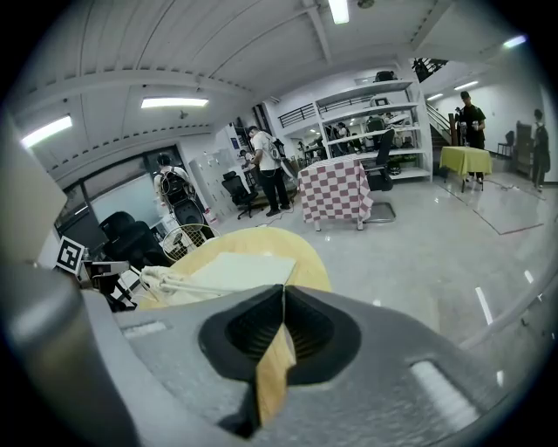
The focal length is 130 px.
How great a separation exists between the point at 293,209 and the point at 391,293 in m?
2.066

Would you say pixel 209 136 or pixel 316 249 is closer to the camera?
pixel 316 249

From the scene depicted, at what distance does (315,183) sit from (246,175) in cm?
411.4

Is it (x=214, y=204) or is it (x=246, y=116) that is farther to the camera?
(x=246, y=116)

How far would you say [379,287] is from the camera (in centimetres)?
78.1

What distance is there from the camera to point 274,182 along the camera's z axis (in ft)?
8.034

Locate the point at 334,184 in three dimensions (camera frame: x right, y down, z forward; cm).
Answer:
(52.2, -35.3, 124.1)

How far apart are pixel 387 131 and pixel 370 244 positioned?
4.095ft

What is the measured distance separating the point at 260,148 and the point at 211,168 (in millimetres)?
1961

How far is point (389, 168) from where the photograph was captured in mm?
2095

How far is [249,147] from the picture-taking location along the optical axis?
5.589 m

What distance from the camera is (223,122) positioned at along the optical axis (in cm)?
331.0

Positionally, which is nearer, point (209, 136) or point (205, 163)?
point (205, 163)

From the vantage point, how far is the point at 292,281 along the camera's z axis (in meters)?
0.234

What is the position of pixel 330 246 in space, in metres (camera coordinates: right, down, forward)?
(0.512, 0.282, 1.345)

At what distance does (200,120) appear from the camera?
289.0cm

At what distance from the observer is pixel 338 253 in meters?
1.219

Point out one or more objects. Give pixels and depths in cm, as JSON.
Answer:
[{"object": "bag", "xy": [231, 269], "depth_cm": 29.8}]
